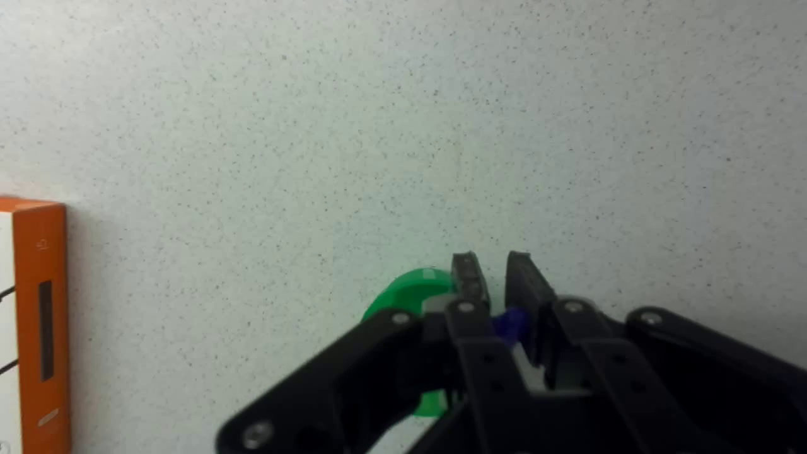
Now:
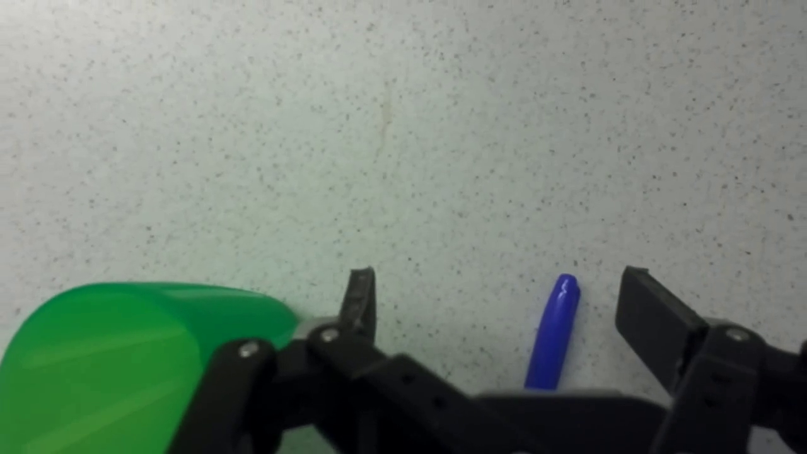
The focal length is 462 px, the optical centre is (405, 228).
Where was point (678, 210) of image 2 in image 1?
[657, 170]
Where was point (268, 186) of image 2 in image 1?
[391, 212]
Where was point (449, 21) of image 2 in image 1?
[487, 78]
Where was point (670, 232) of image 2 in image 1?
[654, 185]
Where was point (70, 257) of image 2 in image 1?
[273, 284]
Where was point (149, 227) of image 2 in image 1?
[319, 253]
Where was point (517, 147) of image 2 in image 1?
[547, 152]
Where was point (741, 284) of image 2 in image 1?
[703, 208]
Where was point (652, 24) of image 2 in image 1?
[623, 51]
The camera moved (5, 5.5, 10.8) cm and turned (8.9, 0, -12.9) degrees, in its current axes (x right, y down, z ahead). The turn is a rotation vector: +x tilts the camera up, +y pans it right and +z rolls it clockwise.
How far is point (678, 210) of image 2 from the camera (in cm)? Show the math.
In image 1: (657, 170)
Lens distortion: small
Without the rotation = (657, 170) rotated by (-8.9, 0, 12.9) degrees = (656, 299)
Parallax in y = 299 - 210 = 89 px
Pixels from centre = 299 - 228 = 71 px
Depth = (focal length * move down - pixels from centre * move ahead) / parallax = (462 * 5.5 - 71 * 10.8) / 89 = (2541 - 766.8) / 89 = 1774.2 / 89 = 19.9 cm
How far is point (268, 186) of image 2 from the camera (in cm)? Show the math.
In image 1: (391, 212)
Lens distortion: small
Without the rotation = (391, 212) rotated by (-8.9, 0, 12.9) degrees = (387, 281)
Parallax in x = 387 - 268 = 119 px
Pixels from centre = 387 - 405 = -18 px
Depth = (focal length * move right - pixels from centre * move ahead) / parallax = (462 * 5 - (-18) * 10.8) / 119 = (2310 - (-194.4)) / 119 = 2504.4 / 119 = 21.0 cm
